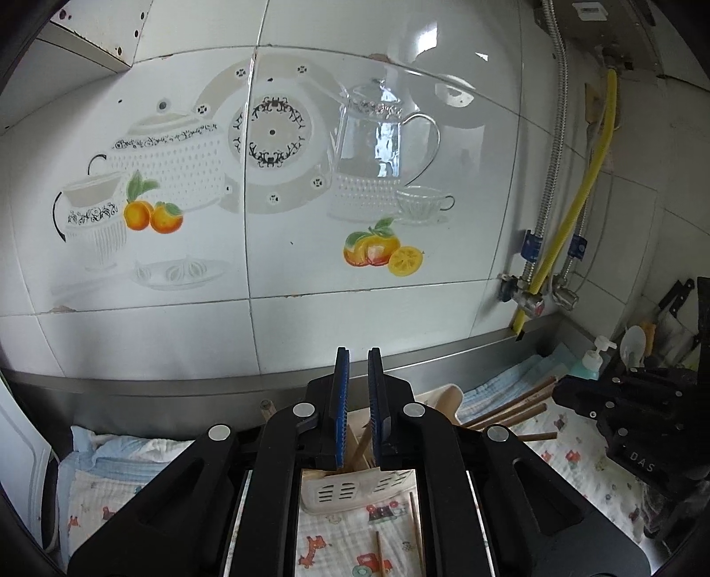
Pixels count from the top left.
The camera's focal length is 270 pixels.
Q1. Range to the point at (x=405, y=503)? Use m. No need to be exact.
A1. 0.27 m.

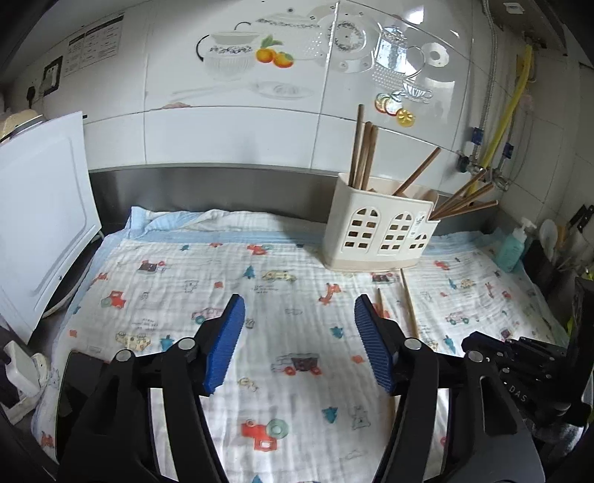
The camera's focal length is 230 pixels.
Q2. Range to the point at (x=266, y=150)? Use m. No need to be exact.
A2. 0.39 m.

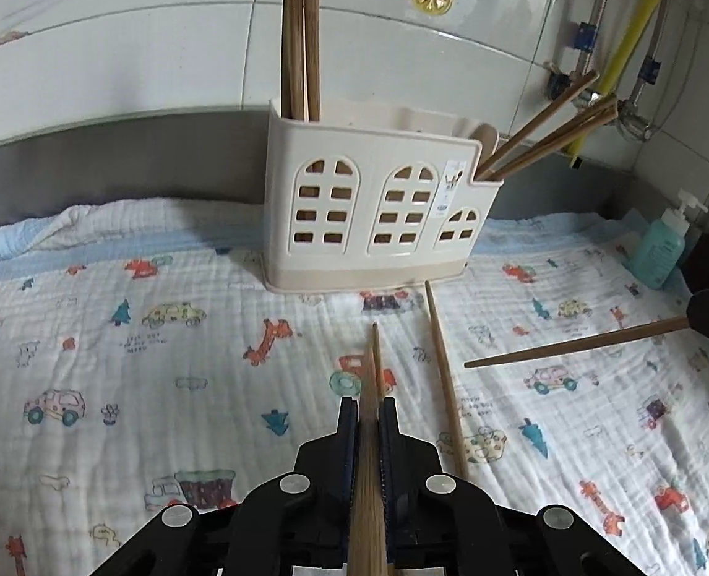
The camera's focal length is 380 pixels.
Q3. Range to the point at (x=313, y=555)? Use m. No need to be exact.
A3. 0.06 m.

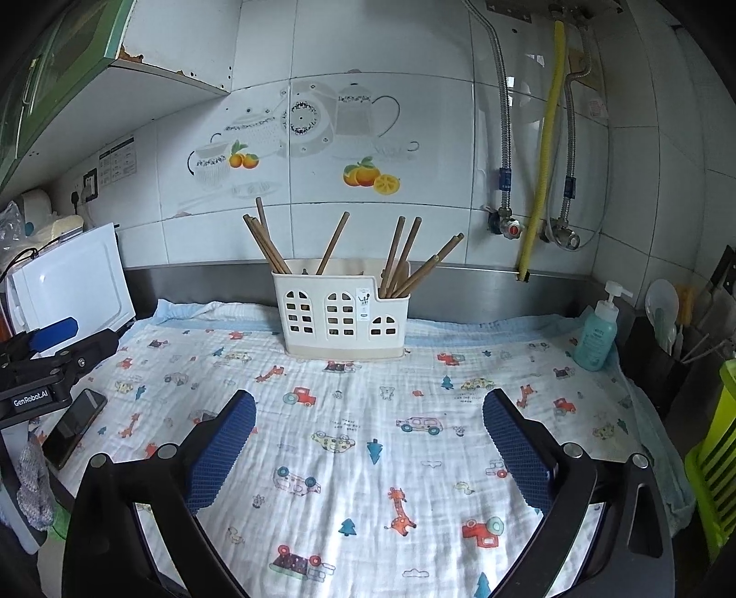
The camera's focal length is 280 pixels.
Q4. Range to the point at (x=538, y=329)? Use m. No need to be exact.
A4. 0.51 m.

